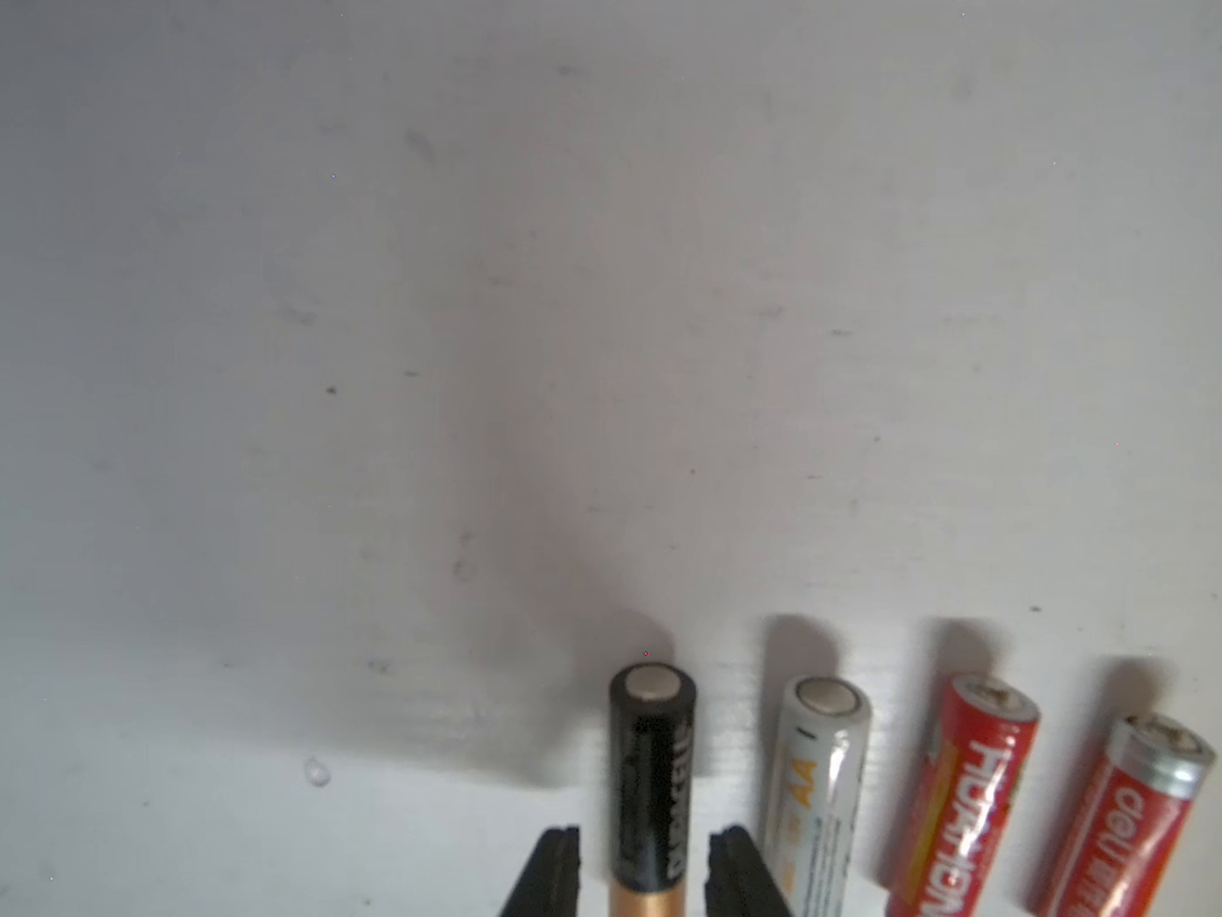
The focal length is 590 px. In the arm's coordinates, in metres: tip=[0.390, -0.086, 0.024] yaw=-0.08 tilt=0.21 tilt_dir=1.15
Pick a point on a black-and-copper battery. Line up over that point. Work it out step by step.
Black-and-copper battery: at (652, 693)
Where the gripper would land: (648, 851)
Gap right in the image ≈ 0.001 m
Gap up in the image ≈ 0.025 m
Image right, in the arm's axes = (cos(yaw), sin(yaw)) = (cos(-0.08), sin(-0.08)) = (0.997, -0.080)
Image up, in the arm's axes = (-sin(yaw), cos(yaw)) = (0.080, 0.997)
Move = gap right * image right + gap up * image up = 0.001 * (0.997, -0.080) + 0.025 * (0.080, 0.997) = (0.003, 0.025) m
Goal = tip + move = (0.390, -0.086) + (0.003, 0.025) = (0.393, -0.061) m
Length of the move = sqrt(0.003^2 + 0.025^2) = 0.025 m
Lined up before moving (within 0.02 m)? 0.025 >= 0.02, so no
